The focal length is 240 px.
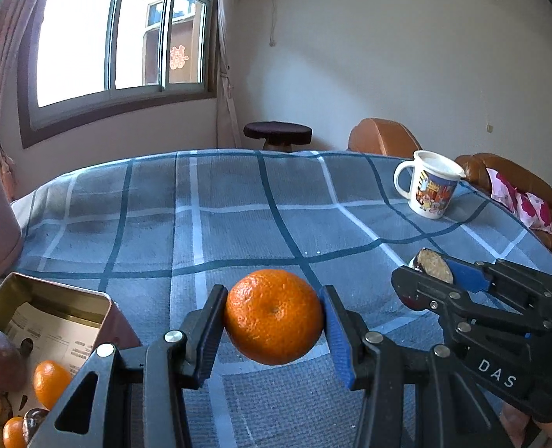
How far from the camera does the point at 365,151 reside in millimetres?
1425

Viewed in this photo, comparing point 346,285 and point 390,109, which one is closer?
point 346,285

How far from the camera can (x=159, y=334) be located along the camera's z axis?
153 millimetres

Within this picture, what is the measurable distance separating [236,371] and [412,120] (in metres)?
2.598

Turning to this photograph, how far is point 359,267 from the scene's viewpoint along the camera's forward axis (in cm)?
23.8

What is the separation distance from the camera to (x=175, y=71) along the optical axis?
62.73 inches

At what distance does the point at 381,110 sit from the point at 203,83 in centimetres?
174.4

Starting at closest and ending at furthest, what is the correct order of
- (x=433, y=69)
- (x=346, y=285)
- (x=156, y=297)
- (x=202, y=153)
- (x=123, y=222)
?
(x=156, y=297), (x=346, y=285), (x=123, y=222), (x=202, y=153), (x=433, y=69)

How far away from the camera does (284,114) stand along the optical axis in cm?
231.6

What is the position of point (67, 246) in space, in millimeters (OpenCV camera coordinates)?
(-261, 27, 215)

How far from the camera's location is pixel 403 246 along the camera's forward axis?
0.275 metres

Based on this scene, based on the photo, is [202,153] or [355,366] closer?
[355,366]

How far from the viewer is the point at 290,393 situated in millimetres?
126

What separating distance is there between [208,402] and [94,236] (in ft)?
0.804

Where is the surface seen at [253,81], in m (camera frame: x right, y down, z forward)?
(-0.232, -1.500, 2.189)

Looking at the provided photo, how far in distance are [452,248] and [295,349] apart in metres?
0.315

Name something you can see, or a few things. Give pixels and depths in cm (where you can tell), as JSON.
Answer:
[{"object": "white cartoon mug", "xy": [430, 184], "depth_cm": 32.3}, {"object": "blue checked tablecloth", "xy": [229, 214], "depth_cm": 29.7}, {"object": "dark stool", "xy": [277, 133], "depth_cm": 190.3}, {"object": "gold tin box", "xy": [55, 299]}, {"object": "orange mandarin", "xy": [274, 317], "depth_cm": 9.3}]

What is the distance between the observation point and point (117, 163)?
0.310m
